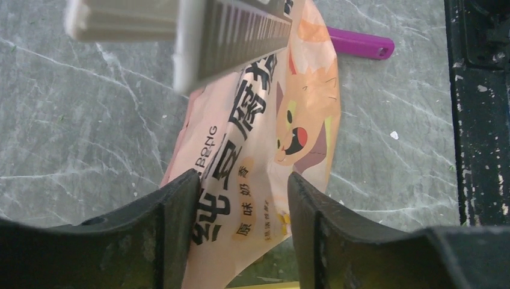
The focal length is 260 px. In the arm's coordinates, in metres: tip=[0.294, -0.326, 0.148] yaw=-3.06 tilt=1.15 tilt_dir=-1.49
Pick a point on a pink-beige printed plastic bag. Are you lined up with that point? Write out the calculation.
Pink-beige printed plastic bag: pixel (257, 135)
Where the gripper would land if it went straight down: (243, 176)
Offset right in the image ≈ 0.008 m
Offset up in the image ≈ 0.022 m
Image right, in the arm's axes = (cos(yaw), sin(yaw)) = (cos(-3.06), sin(-3.06)) = (-0.997, -0.082)
Image up, in the arm's axes = (-sin(yaw), cos(yaw)) = (0.082, -0.997)
Move = offset right × image right + offset up × image up = 0.008 × (-0.997, -0.082) + 0.022 × (0.082, -0.997) = (-0.006, -0.023) m
New position = tip + move = (0.294, -0.326) + (-0.006, -0.023) = (0.288, -0.349) m
Distance to move = √((-0.006)² + (-0.023)²) = 0.024 m
Lined up (within 0.02 m)? 0.024 ≥ 0.02, so no
